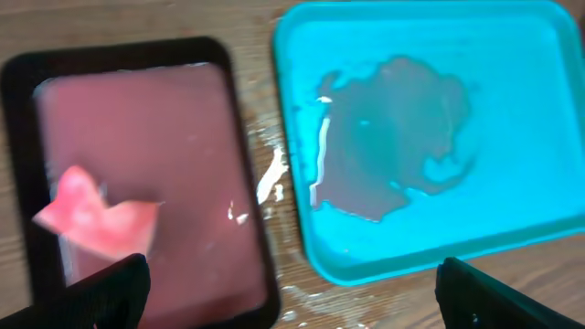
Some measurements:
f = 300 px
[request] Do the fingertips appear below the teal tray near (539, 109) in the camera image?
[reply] yes
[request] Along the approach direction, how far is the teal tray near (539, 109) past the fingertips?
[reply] approx. 30.7 cm
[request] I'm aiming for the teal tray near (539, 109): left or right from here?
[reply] right
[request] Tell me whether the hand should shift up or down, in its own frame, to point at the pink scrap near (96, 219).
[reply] down
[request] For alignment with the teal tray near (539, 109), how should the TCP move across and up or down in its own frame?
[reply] 32.2 cm to the right and 3.1 cm down
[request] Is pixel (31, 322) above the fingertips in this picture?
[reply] no
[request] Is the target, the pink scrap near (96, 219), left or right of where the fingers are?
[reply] left
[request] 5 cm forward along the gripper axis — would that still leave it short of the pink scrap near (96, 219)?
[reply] yes
